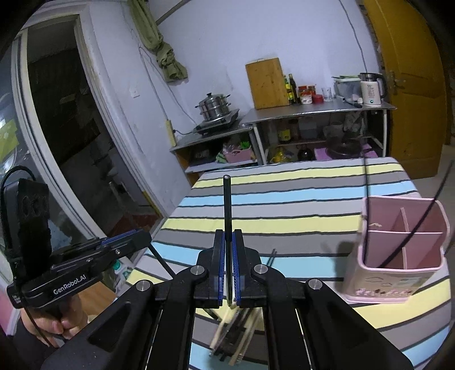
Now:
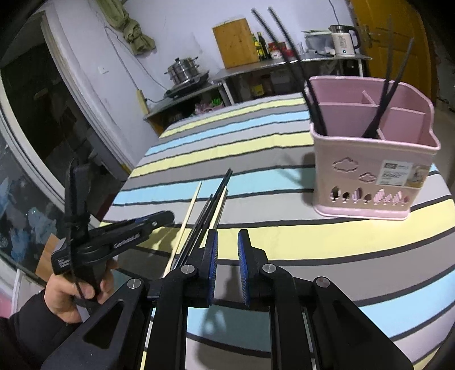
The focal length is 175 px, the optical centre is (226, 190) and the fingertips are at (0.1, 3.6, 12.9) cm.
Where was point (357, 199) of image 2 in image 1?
[375, 293]
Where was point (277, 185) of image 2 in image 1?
[315, 272]
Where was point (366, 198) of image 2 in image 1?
[381, 293]
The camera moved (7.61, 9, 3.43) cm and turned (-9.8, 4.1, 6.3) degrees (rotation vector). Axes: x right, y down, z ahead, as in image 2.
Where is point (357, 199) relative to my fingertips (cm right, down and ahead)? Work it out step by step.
In image 1: (375, 293)
Lens distortion: too large to triangulate
Depth ≈ 15.6 cm
Right of the camera ≈ 14.8 cm
Down from the camera ≈ 0.9 cm
Offset = (right, down, depth) − fingertips = (14.8, 0.9, 15.6) − (0.1, 3.6, 12.9) = (14.7, -2.7, 2.7) cm
Between the fingers? no
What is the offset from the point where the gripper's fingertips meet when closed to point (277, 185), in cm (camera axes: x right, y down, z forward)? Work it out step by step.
In image 1: (315, 272)
Lens distortion: too large to triangulate
Depth ≈ 25.3 cm
Right of the camera ≈ 7.6 cm
Down from the camera ≈ -0.8 cm
Offset = (right, down, depth) − fingertips = (7.6, -0.8, 25.3) − (0.1, 3.6, 12.9) = (7.5, -4.4, 12.4) cm
Between the fingers? no
